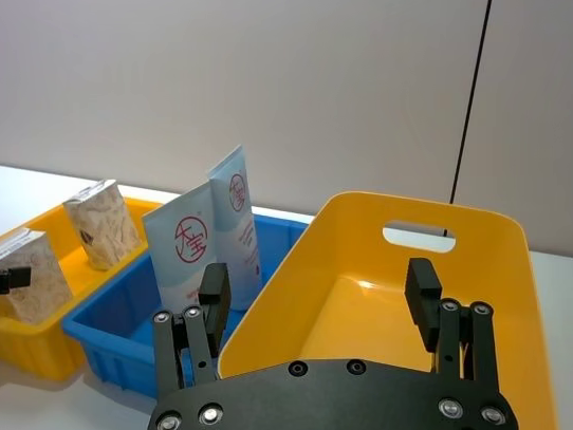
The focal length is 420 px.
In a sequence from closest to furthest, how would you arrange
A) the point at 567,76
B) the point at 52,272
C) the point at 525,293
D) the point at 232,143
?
the point at 525,293 → the point at 52,272 → the point at 567,76 → the point at 232,143

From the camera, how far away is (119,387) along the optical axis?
38.0 centimetres

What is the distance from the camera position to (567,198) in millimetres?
558

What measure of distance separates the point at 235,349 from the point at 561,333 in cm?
38.3

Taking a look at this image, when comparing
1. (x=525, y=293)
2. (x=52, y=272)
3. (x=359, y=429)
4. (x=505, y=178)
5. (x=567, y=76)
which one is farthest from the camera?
(x=505, y=178)

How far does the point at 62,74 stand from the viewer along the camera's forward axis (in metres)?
0.727

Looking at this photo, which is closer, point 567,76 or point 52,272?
point 52,272

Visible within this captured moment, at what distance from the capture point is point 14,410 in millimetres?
361

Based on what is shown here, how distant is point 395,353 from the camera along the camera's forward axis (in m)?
0.421

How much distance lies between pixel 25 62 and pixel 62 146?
15.2 cm

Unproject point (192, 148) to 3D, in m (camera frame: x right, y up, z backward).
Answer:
(-0.159, 0.113, -0.717)

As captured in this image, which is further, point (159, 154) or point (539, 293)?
point (159, 154)

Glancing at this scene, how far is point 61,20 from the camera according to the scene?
2.223 feet

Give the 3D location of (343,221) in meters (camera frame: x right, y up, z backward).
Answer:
(0.067, -0.008, -0.490)

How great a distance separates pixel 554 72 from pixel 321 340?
1.404 ft

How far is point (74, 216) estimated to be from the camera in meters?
0.490

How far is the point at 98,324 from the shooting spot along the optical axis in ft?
1.277

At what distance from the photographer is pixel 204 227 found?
0.352 metres

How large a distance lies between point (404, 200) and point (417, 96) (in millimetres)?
183

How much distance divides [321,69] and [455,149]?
21.9 cm

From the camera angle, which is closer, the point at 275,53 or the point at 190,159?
the point at 275,53

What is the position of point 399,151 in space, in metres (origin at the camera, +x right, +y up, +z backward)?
(0.165, 0.093, -0.605)

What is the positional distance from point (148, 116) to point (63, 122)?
7.35 inches
